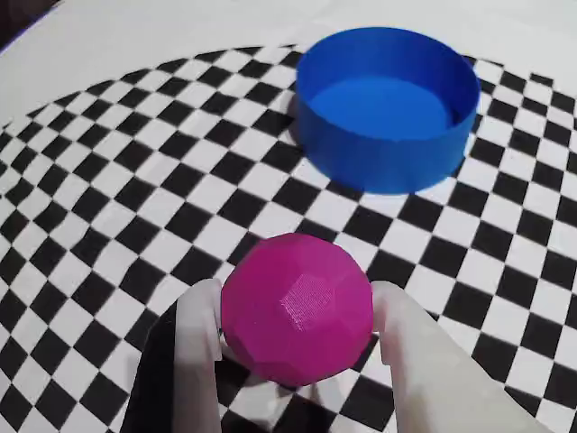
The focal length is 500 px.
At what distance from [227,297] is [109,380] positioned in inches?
4.61

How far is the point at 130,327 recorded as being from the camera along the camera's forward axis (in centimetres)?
20.9

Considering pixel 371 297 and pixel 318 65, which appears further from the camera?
pixel 318 65

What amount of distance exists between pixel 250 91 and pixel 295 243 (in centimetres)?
20.6

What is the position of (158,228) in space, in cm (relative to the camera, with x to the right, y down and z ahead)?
(-8.5, 0.8, 24.2)

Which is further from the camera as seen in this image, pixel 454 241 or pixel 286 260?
pixel 454 241

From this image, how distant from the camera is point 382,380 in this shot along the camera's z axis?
19.4cm

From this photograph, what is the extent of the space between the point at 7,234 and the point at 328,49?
227mm

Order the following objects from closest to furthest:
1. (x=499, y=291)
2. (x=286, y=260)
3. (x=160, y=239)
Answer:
(x=286, y=260)
(x=499, y=291)
(x=160, y=239)

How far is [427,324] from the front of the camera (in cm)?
9.9

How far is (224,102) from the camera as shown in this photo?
0.985ft

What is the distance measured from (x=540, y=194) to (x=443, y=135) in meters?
0.076

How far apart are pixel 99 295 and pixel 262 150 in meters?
0.121

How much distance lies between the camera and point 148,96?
306 mm

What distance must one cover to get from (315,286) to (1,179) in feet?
0.889

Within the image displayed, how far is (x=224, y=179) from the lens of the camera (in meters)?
0.261

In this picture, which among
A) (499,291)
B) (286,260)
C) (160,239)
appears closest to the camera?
(286,260)

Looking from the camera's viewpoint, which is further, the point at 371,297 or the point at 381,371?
the point at 381,371

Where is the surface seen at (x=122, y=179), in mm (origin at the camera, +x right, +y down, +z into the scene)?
(-116, -20, 263)

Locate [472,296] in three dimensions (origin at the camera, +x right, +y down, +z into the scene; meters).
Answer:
(0.068, 0.038, 0.216)

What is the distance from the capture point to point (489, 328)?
0.673 feet

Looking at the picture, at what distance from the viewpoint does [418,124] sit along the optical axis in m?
0.286

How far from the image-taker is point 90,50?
35.2 centimetres
